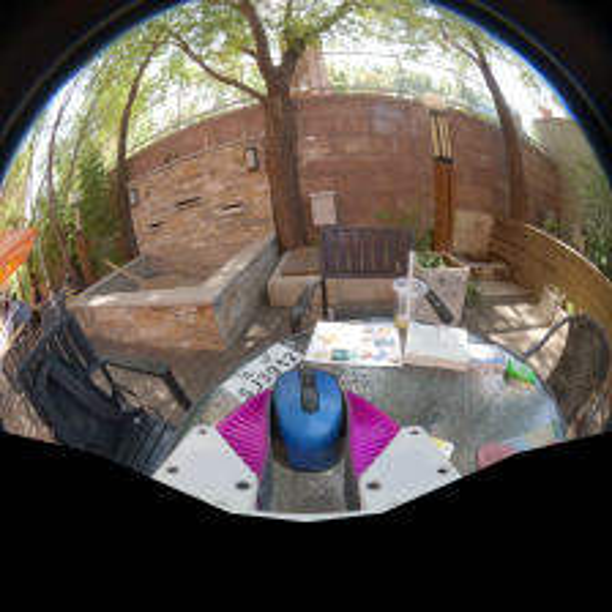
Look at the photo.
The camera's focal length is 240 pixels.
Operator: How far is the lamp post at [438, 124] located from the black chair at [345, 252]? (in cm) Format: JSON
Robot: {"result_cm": 166.1}
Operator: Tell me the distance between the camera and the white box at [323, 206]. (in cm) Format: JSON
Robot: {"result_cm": 293.8}
